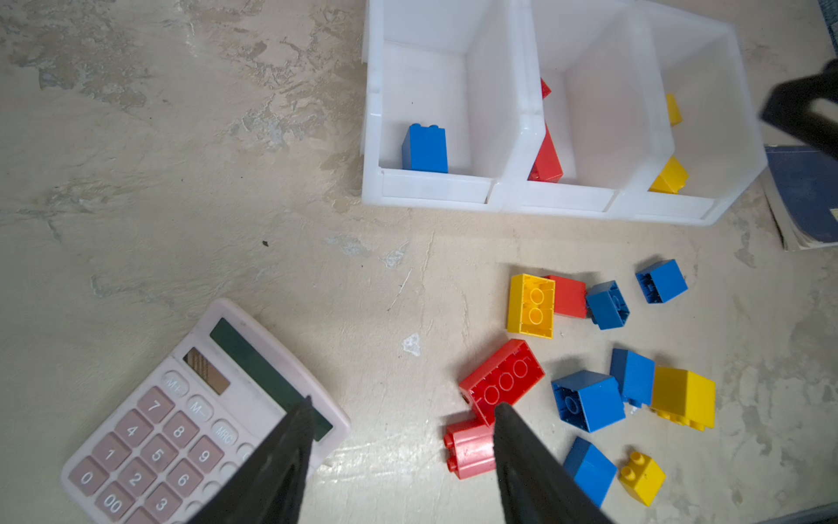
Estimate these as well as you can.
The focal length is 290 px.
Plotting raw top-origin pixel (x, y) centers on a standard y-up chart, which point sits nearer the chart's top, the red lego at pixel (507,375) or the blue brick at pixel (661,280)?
The red lego

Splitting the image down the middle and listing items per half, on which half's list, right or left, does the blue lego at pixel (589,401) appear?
Right

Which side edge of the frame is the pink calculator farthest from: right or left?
Right

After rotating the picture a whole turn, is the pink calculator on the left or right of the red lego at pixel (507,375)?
Left

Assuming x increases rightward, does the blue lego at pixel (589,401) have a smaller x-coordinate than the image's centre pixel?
No

